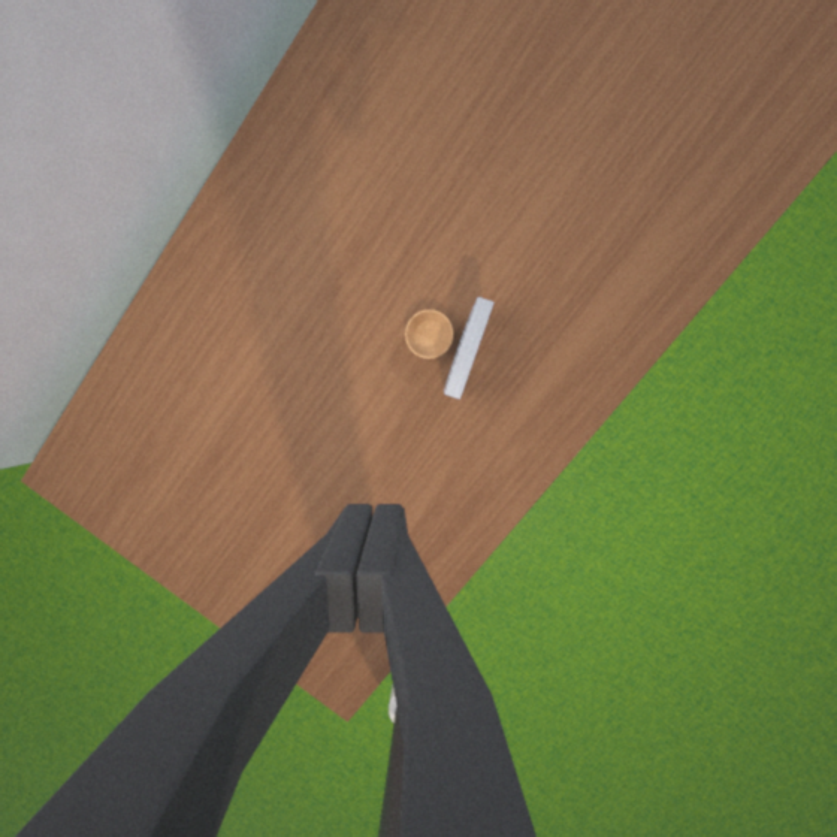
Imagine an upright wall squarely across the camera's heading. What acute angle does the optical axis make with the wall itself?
7 deg.
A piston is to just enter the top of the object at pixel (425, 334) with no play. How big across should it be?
6.4 cm.
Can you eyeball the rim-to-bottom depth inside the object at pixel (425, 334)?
2.7 cm.
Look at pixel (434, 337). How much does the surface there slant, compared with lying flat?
1 deg.
